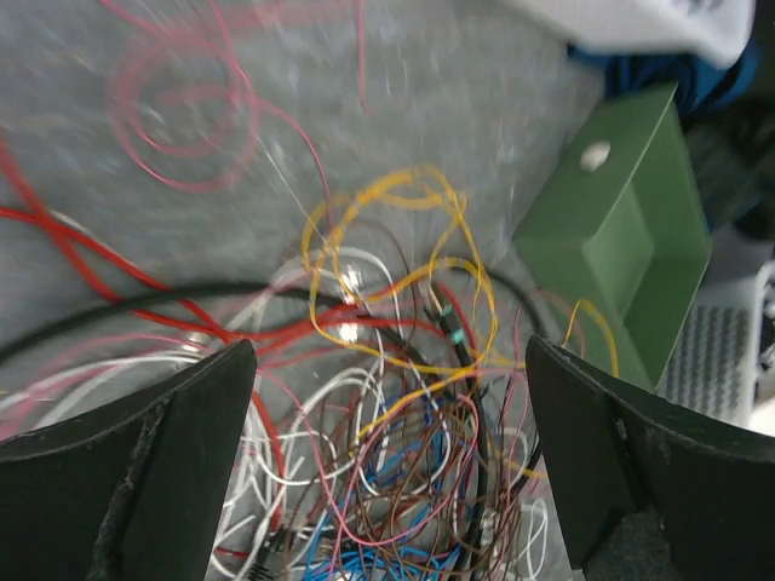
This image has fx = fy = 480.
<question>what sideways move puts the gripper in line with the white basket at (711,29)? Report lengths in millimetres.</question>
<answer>206 millimetres right</answer>
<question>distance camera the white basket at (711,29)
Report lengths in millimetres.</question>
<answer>Roughly 303 millimetres</answer>
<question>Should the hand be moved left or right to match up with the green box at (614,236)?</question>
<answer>Right</answer>
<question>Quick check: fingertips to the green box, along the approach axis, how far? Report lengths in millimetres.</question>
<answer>Roughly 260 millimetres</answer>
